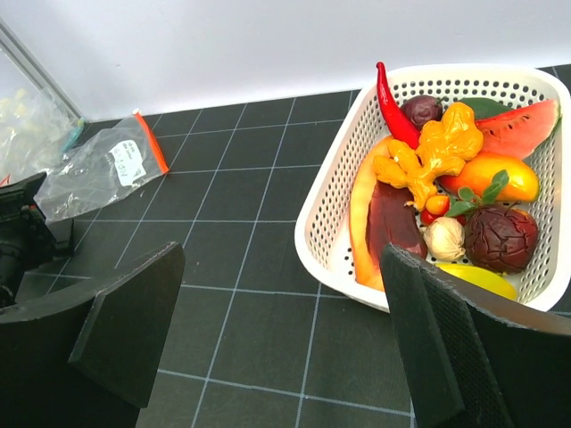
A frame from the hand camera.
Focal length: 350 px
How far away along the pointing direction is the basket at (322,231) from the gripper fingertips?
About 16.2 centimeters
Looking at this photo, what's the depth of the red chili at (401,127)?
About 45.5 centimeters
What's the left-right separation from the fingertips to the red chili at (401,127)?
15.2 centimeters to the right
